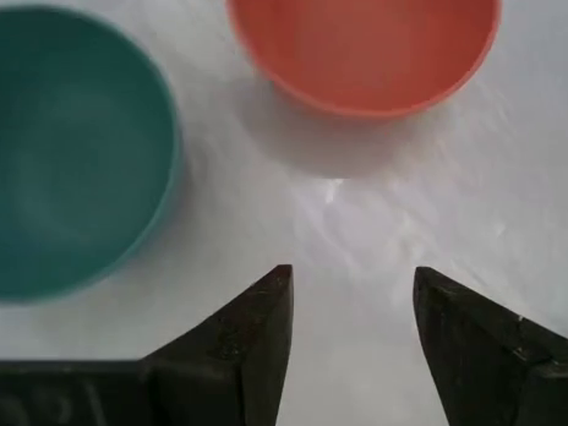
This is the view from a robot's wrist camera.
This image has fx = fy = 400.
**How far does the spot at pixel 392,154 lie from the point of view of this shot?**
0.280m

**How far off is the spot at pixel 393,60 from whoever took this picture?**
0.281m

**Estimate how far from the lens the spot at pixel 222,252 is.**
0.274m

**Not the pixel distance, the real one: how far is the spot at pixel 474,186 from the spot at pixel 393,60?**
0.108m

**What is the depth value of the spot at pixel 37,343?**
0.270m

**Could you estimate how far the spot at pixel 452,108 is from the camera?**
0.284m

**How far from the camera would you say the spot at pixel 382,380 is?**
0.261m

